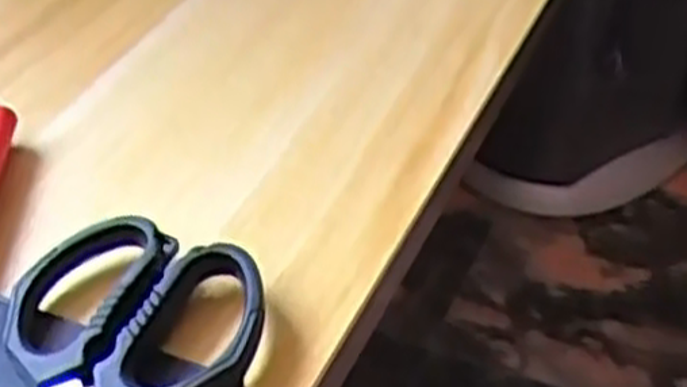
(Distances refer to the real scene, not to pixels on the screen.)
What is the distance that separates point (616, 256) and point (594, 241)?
4.0 centimetres

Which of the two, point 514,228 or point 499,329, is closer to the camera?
point 499,329

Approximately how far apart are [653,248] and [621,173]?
5.25 inches

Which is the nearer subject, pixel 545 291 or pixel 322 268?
pixel 322 268

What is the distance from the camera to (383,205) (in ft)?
0.960

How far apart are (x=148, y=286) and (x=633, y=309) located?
1173 millimetres

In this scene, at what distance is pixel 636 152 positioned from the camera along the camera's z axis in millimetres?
1595

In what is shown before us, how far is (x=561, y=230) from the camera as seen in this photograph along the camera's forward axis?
59.39 inches

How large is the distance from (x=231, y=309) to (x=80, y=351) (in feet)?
0.126

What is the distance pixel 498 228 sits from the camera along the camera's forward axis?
1.515m

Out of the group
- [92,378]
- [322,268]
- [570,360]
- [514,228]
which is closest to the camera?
[92,378]

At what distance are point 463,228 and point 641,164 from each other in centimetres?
34.0

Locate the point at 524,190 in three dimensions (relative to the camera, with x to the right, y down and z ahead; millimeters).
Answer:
(271, -5, 1553)

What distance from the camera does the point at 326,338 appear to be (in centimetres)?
25.5

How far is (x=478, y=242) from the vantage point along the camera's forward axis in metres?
1.483

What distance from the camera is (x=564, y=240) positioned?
1.484 metres

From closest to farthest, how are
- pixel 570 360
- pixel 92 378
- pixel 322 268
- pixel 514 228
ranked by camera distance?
pixel 92 378 → pixel 322 268 → pixel 570 360 → pixel 514 228

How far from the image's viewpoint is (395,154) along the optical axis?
11.83 inches

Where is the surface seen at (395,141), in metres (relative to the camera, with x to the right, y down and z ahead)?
(0.015, -0.015, 0.303)

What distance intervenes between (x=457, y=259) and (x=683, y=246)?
34.9cm

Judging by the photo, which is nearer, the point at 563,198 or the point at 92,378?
the point at 92,378

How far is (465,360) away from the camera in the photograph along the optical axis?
1.319 m

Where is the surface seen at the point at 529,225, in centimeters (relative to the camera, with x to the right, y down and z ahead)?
(27.1, 4.6, 150.8)
